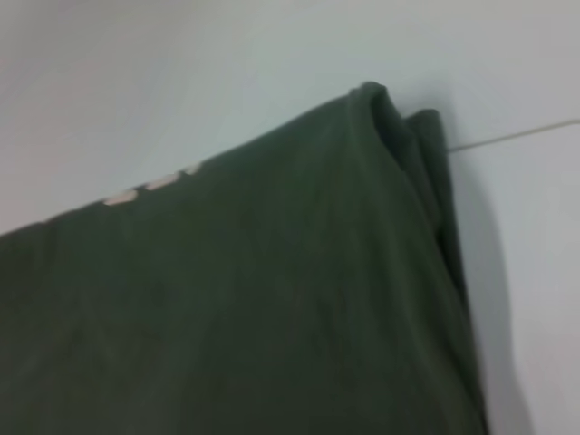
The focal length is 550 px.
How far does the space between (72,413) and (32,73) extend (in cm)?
50.1

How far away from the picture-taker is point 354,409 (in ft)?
0.844

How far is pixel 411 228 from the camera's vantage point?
0.915 feet

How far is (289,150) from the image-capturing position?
1.197ft

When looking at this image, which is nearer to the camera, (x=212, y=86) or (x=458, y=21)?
(x=458, y=21)

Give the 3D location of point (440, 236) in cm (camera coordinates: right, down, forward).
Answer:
(7.7, 1.0, 29.2)

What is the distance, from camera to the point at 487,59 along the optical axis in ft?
1.150

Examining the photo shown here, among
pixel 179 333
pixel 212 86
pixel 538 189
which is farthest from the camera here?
pixel 212 86

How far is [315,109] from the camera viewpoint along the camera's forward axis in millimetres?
362

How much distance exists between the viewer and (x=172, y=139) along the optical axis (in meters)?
0.465

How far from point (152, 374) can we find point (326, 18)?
0.311 m

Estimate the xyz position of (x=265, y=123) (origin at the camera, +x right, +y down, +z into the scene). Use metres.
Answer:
(-0.023, -0.073, 0.419)

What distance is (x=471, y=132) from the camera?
12.75 inches

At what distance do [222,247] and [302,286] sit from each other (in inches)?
3.00

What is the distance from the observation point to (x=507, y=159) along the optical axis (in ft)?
0.987

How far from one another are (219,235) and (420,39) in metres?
0.197

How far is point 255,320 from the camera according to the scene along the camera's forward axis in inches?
12.43

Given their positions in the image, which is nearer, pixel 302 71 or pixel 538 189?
pixel 538 189

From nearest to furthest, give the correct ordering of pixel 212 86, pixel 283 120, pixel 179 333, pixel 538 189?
1. pixel 538 189
2. pixel 179 333
3. pixel 283 120
4. pixel 212 86

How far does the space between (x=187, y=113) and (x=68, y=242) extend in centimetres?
14.5

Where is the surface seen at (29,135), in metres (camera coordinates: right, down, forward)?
(-0.287, -0.090, 0.599)

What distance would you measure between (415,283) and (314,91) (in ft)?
0.653

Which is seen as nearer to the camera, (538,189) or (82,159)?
(538,189)
